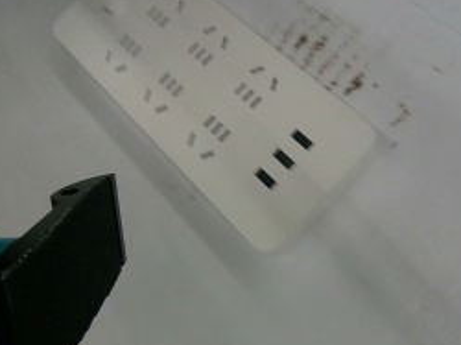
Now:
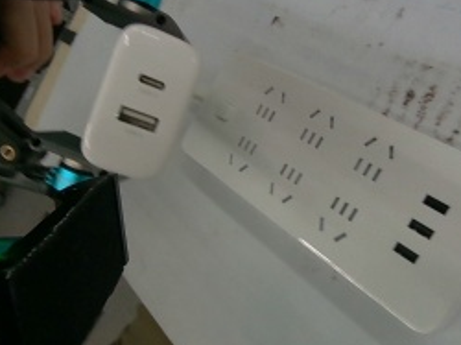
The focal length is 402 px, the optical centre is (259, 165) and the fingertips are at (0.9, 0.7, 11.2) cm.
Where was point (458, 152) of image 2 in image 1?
[332, 98]
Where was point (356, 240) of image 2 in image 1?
[222, 161]
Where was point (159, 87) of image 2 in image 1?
out of view
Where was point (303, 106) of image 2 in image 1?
[199, 20]
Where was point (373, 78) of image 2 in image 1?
[273, 14]
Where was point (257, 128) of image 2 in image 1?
[145, 30]
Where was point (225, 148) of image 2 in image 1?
[105, 43]
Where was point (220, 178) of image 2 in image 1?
[92, 73]
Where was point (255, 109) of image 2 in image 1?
[147, 10]
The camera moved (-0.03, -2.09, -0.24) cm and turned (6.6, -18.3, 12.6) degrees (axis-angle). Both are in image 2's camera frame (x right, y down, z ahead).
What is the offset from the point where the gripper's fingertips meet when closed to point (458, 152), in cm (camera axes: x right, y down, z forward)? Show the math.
In image 1: (332, 98)
Lens distortion: small
Without the rotation = (332, 98) rotated by (-6.6, 18.3, -12.6) degrees = (461, 109)
Disparity in y = 109 - 152 = -43 px
Pixels from centre = 109 - 165 = -56 px
Depth = (focal length * move down - pixels from centre * move ahead) / disparity = (402 * (-2.09) - (-56) * (-0.24)) / (-43) = (-840.18 - 13.44) / (-43) = -853.62 / (-43) = 19.9 cm
Right of the camera = (x - centre x) * depth / focal length = (458 - 259) * 19.9 / 402 = 9.9 cm
Down from the camera = (y - centre y) * depth / focal length = (152 - 165) * 19.9 / 402 = -0.6 cm
From the fingertips = (right, down, depth) - fingertips = (9.9, -0.6, 19.9) - (0.9, 0.7, 11.2) = (9.0, -1.3, 8.7) cm
Would closing now pinch that exact spot? no
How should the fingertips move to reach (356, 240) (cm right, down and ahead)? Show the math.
In image 1: (222, 161)
Lens distortion: small
Without the rotation = (222, 161) rotated by (-6.6, 18.3, -12.6) degrees = (357, 202)
Disparity in y = 202 - 240 = -38 px
Pixels from centre = 202 - 165 = 37 px
Depth = (focal length * move down - pixels from centre * move ahead) / disparity = (402 * (-2.09) - 37 * (-0.24)) / (-38) = (-840.18 - (-8.88)) / (-38) = -831.3 / (-38) = 21.9 cm
Right of the camera = (x - centre x) * depth / focal length = (356 - 259) * 21.9 / 402 = 5.3 cm
Down from the camera = (y - centre y) * depth / focal length = (240 - 165) * 21.9 / 402 = 4.1 cm
From the fingertips = (right, down, depth) - fingertips = (5.3, 4.1, 21.9) - (0.9, 0.7, 11.2) = (4.4, 3.4, 10.7) cm
Would closing now pinch that exact spot? no
